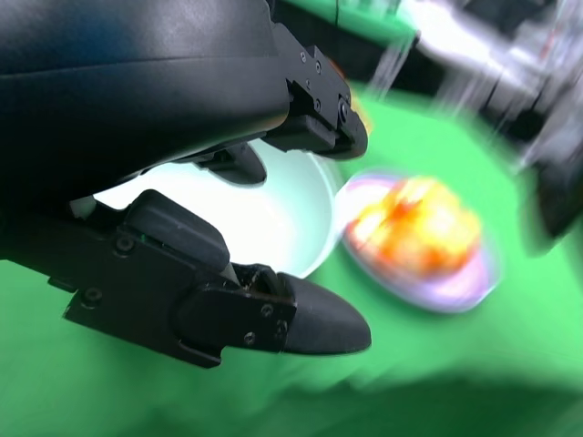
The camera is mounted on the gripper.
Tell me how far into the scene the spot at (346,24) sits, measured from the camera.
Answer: 0.924 m
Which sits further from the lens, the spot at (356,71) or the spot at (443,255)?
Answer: The spot at (356,71)
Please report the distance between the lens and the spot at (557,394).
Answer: 0.366 m
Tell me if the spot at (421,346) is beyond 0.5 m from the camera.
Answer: Nope
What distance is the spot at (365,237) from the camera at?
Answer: 0.394 m
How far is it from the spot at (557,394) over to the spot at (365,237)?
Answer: 0.256 m
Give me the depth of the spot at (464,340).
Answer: 0.370 m
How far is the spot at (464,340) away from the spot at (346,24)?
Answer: 0.844 m
